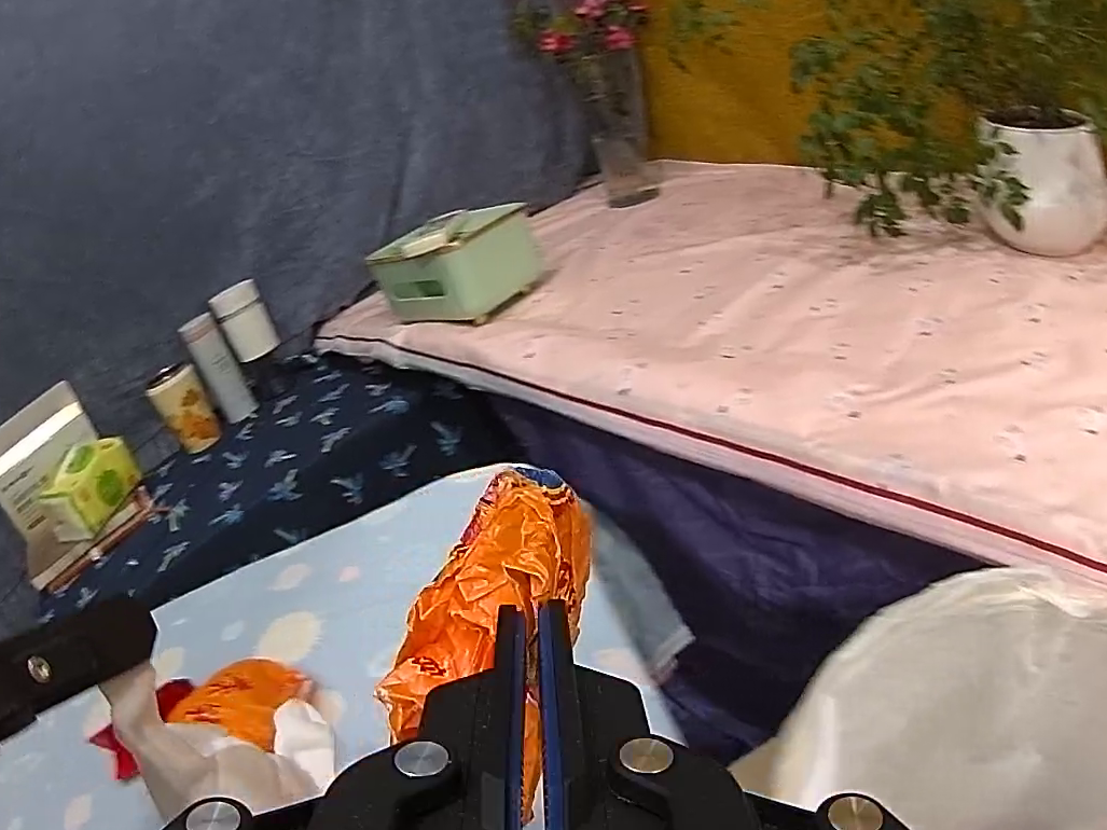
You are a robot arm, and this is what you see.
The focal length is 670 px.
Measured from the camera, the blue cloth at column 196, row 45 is 830 millimetres away.
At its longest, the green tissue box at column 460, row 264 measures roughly 213 millimetres.
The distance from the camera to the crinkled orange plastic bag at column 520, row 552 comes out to 144 millimetres.
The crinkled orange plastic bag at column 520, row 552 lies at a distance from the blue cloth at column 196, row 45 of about 1121 millimetres.
